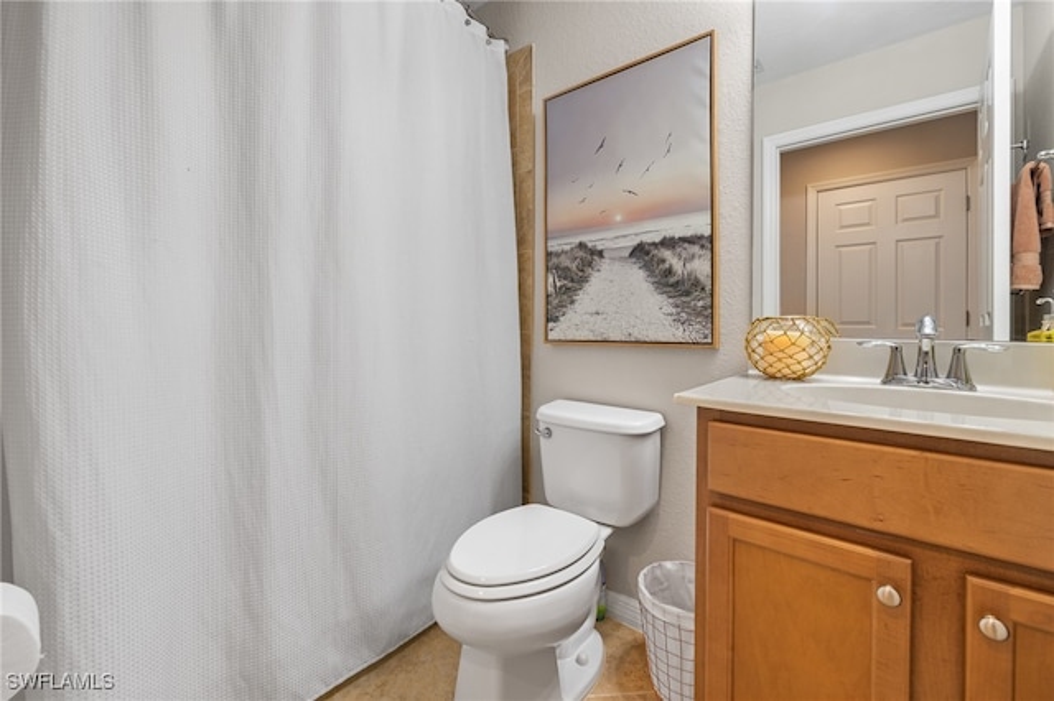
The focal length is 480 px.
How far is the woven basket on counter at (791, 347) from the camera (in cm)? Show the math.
Opposite edges: (744, 347), (831, 347)
Actual span ≈ 21.5 cm
Apparent span = 831 − 744 = 87 px
Distance from the camera = focal length × actual span ÷ apparent span = 480 × 21.5 ÷ 87 = 118.6 cm
